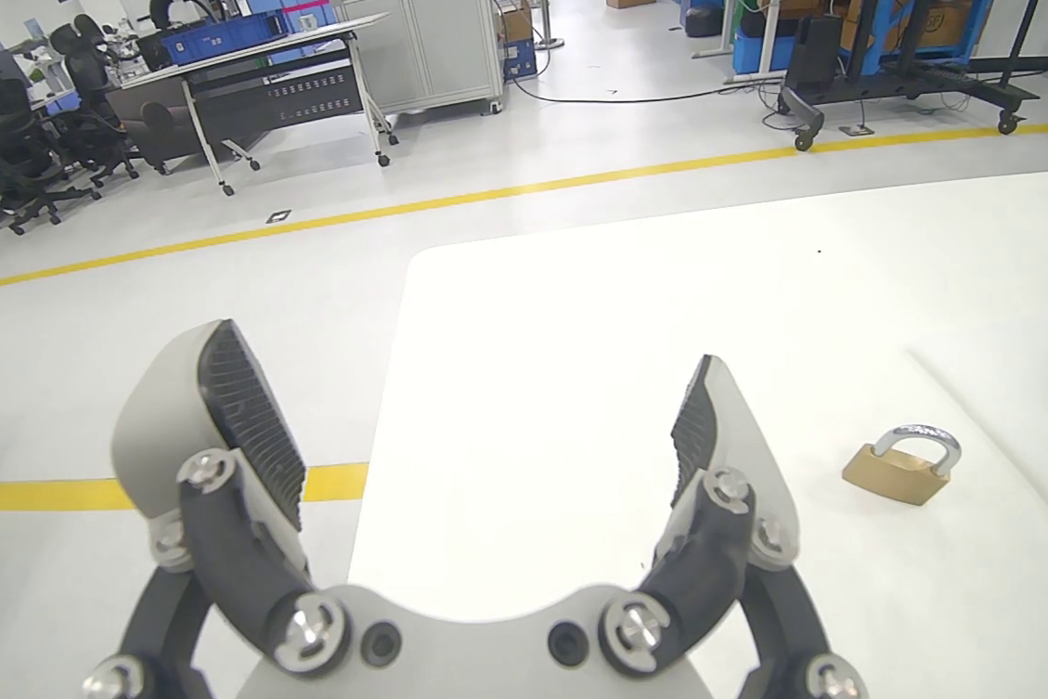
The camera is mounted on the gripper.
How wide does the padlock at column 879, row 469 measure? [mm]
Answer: 47
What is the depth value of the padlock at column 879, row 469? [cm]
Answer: 24.9
